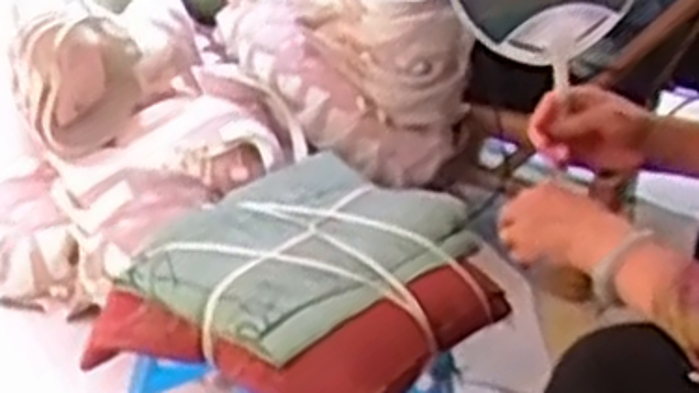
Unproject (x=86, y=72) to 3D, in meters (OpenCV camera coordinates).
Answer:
(-0.348, -0.165, 1.641)

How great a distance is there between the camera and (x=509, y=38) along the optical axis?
108.2 cm

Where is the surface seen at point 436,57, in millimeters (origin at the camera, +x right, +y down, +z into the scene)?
(112, -182, 1648)

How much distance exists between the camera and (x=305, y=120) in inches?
69.93

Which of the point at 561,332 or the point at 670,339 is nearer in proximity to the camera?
the point at 670,339

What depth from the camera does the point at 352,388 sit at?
1.103 m

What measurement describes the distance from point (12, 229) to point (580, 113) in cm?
80.0

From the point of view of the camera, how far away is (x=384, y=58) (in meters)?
1.653

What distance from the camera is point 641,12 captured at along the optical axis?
1.754 meters

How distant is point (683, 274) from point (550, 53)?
0.829 ft

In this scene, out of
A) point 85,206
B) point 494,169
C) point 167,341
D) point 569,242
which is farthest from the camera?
point 494,169

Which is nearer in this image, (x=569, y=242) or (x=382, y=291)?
(x=569, y=242)

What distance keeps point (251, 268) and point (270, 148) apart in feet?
1.385

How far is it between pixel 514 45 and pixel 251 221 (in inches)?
13.33

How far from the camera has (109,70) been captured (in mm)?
1650

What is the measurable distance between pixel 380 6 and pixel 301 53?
0.545 feet

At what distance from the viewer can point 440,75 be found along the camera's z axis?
167.3cm

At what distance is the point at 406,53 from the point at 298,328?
0.613 metres

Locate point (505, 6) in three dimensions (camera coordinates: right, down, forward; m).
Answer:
(0.131, -0.161, 1.075)

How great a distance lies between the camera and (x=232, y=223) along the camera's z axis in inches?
49.01

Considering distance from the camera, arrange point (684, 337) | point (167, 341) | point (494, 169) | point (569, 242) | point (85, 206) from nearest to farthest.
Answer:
point (684, 337)
point (569, 242)
point (167, 341)
point (85, 206)
point (494, 169)

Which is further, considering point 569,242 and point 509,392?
point 509,392

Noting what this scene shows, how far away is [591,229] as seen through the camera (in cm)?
106.2
